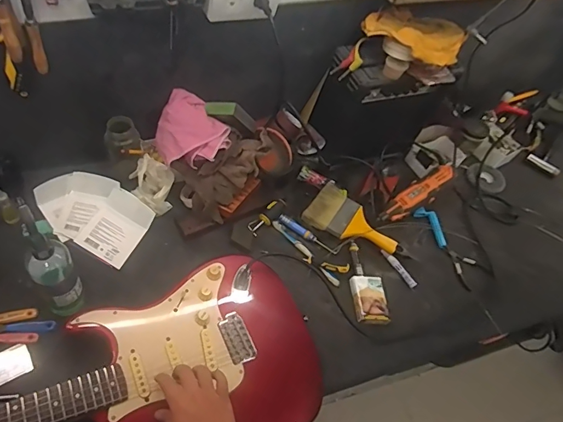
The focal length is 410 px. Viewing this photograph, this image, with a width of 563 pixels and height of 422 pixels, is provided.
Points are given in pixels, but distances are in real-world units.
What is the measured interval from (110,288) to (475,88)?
3.386 ft

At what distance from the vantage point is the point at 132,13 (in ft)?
2.11

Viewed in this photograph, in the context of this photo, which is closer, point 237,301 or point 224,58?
point 237,301

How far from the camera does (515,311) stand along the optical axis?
0.90 metres

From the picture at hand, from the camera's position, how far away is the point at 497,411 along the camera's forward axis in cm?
157.2

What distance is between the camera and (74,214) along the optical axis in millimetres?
750

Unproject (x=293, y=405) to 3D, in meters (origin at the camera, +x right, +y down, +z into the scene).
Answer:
(0.016, 0.309, 0.654)

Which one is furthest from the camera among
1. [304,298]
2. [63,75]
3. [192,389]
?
[304,298]

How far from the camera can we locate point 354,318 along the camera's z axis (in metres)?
0.80

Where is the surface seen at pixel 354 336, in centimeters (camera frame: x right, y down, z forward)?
(12.9, 23.3, 79.0)

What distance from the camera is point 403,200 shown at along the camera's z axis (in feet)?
3.15

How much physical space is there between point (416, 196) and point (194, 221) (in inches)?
19.20

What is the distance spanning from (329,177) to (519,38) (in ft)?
1.85

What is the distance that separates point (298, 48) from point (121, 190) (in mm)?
458

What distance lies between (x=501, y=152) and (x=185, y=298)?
0.88 meters

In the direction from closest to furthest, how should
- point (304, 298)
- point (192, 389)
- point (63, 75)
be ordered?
1. point (192, 389)
2. point (63, 75)
3. point (304, 298)

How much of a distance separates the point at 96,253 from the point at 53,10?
1.334 feet

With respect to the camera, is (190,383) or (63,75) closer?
(190,383)

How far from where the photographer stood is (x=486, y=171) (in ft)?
3.69

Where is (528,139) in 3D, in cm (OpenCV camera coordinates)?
(63.3, -18.3, 122.4)

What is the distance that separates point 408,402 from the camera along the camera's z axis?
1.48 meters

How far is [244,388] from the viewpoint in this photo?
2.158 feet

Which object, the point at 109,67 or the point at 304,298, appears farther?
the point at 304,298
